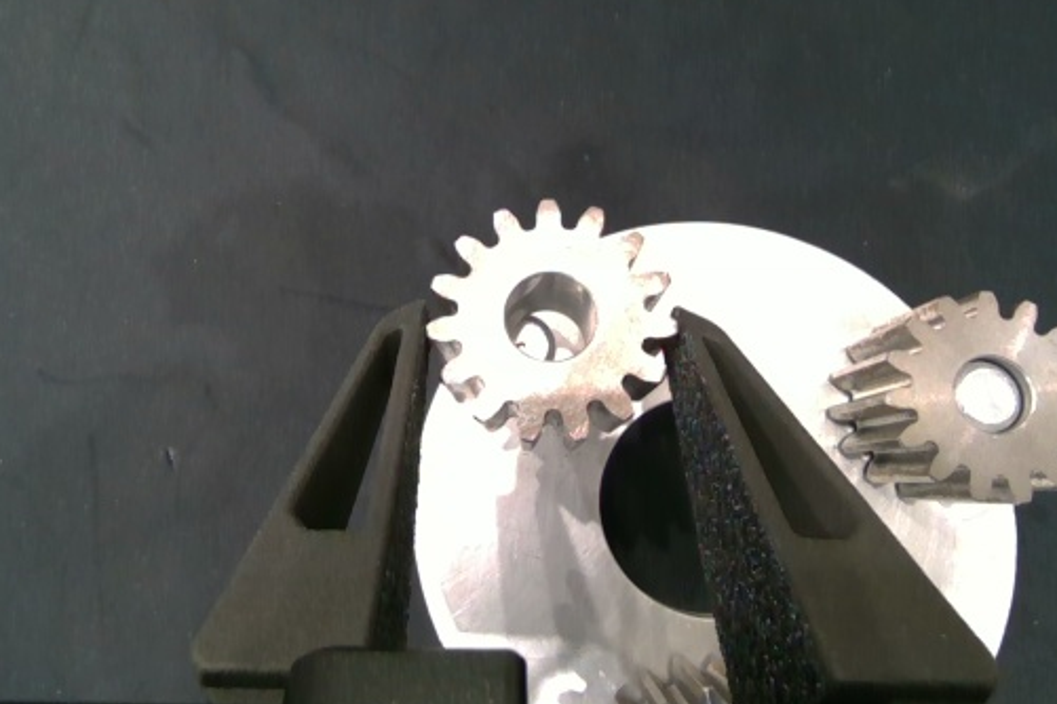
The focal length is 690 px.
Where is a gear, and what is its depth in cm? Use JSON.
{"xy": [965, 409], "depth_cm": 13.1}
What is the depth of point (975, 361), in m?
0.13
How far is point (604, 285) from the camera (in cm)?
11.1
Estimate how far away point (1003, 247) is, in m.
0.18
